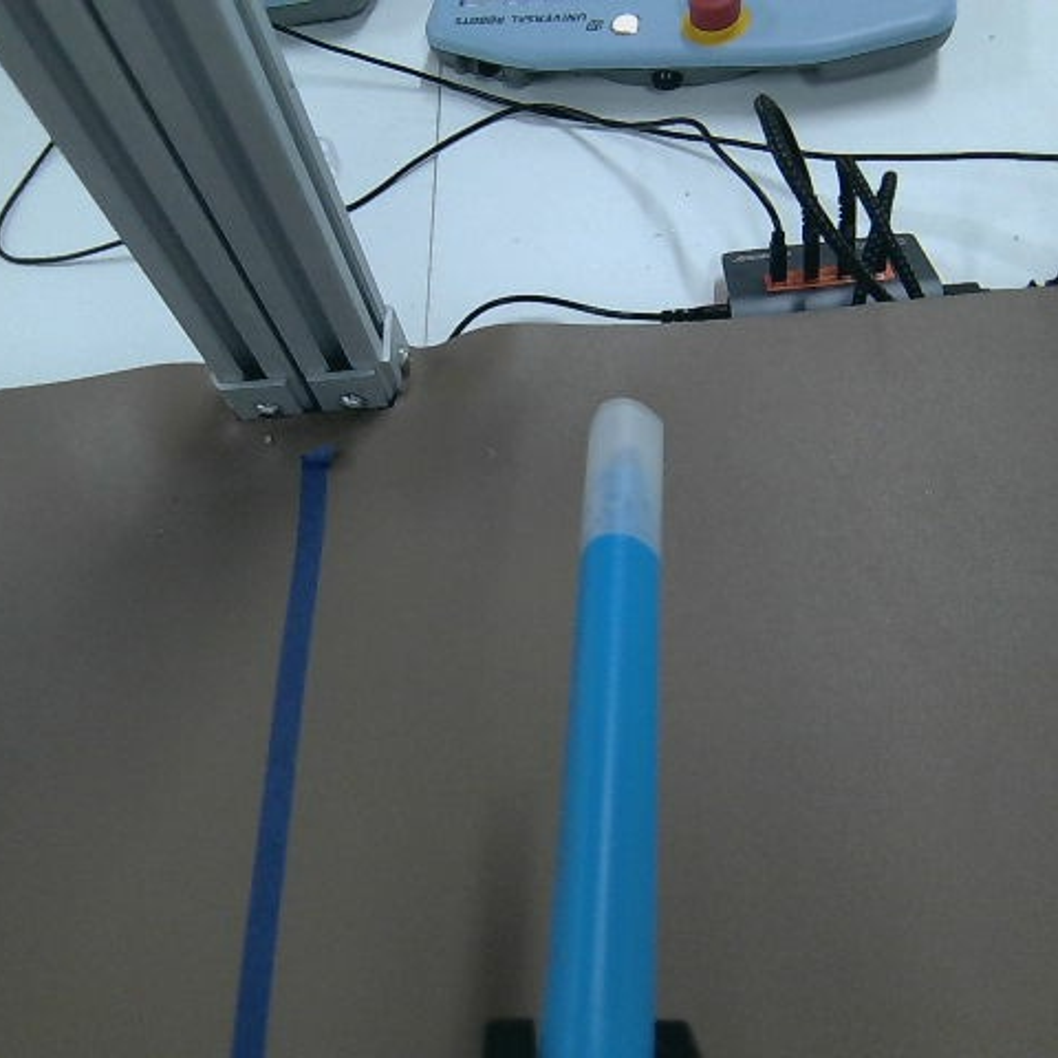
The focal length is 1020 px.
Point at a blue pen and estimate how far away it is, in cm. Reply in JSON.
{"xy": [598, 1015], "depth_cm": 14.2}
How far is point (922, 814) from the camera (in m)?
0.292
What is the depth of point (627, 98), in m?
0.594
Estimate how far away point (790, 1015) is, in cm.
27.4
